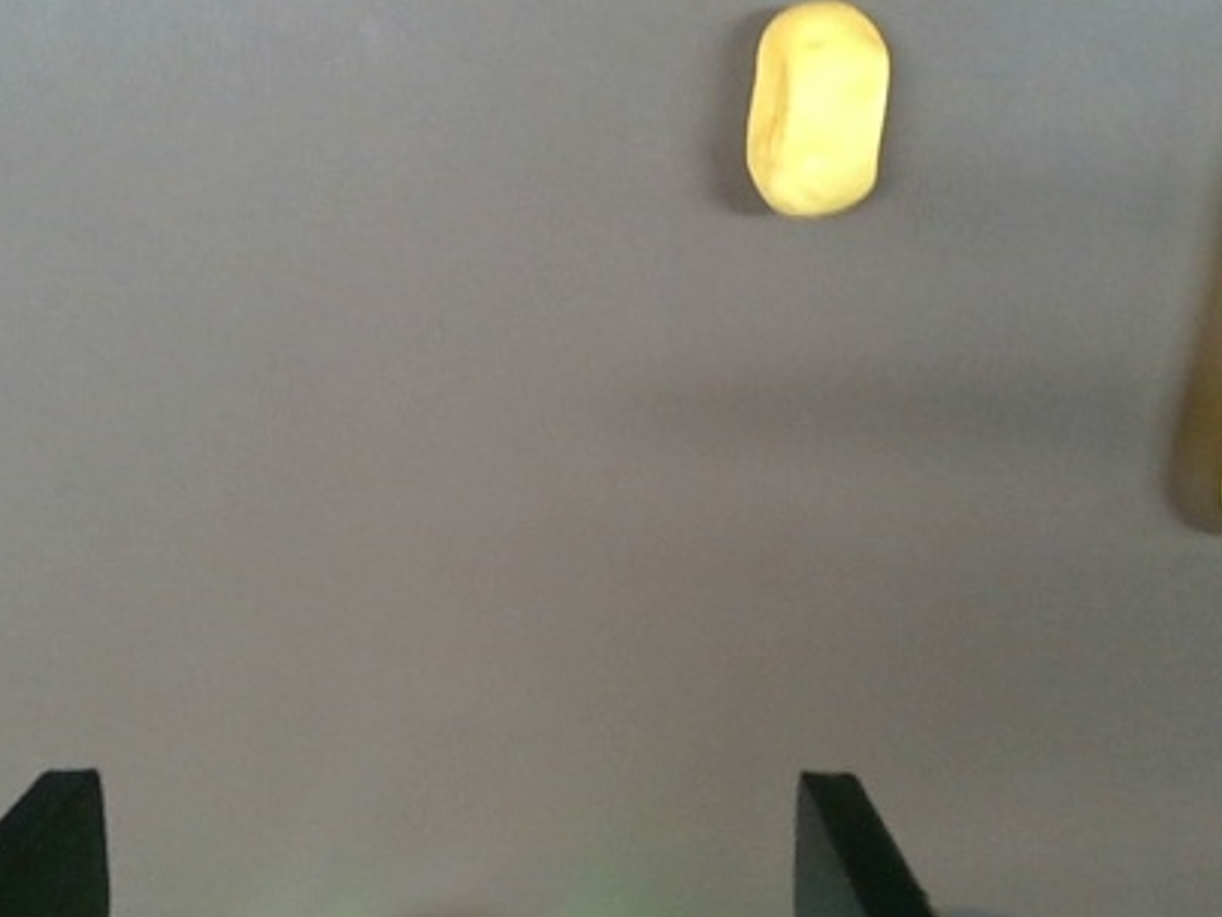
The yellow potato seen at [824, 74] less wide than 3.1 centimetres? no
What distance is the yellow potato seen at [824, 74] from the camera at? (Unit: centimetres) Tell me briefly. In this image, the depth of the yellow potato seen at [824, 74] is roughly 48.9 centimetres.
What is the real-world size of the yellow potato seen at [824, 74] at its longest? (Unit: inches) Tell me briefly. Measured along its longest side, the yellow potato seen at [824, 74] is about 3.6 inches.
